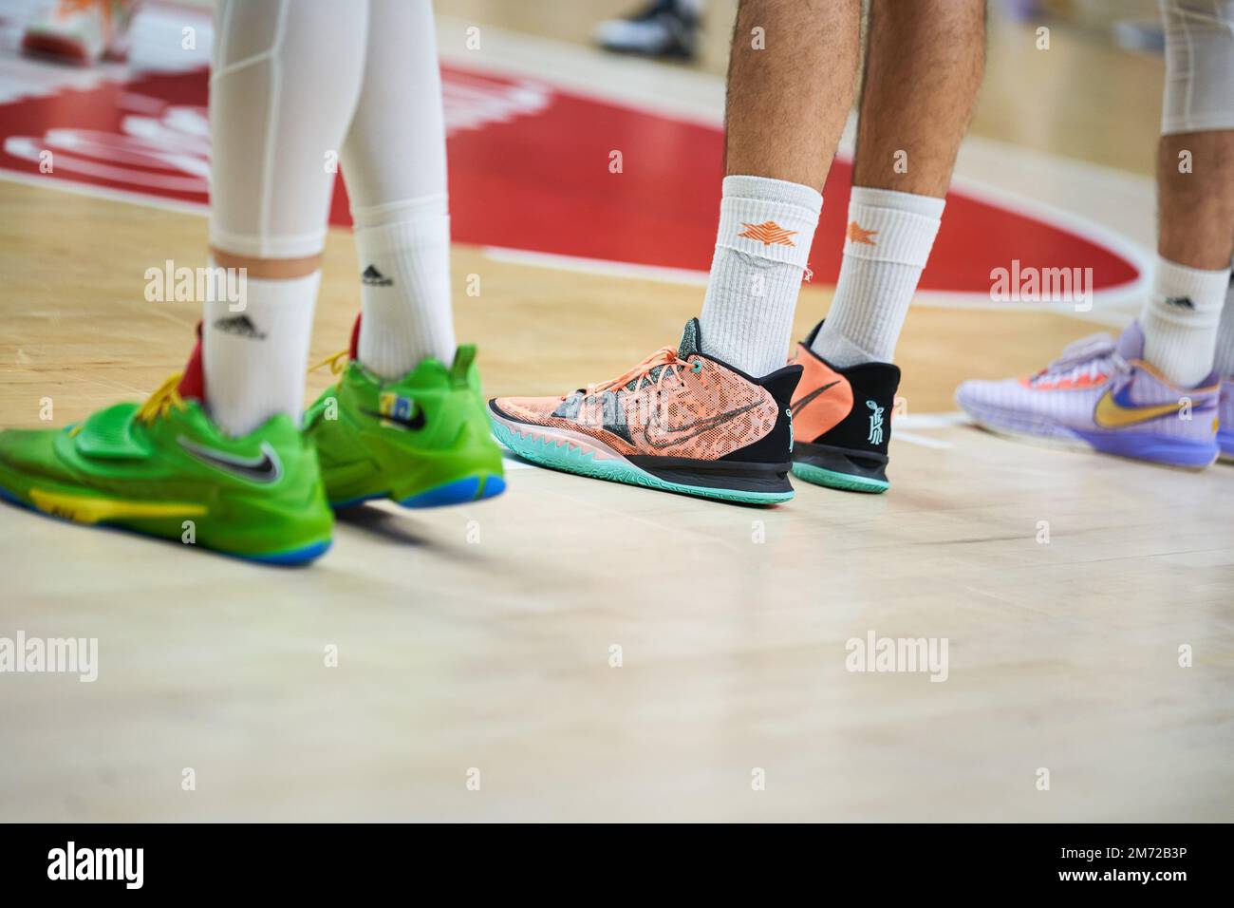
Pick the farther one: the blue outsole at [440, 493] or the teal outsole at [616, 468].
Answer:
the teal outsole
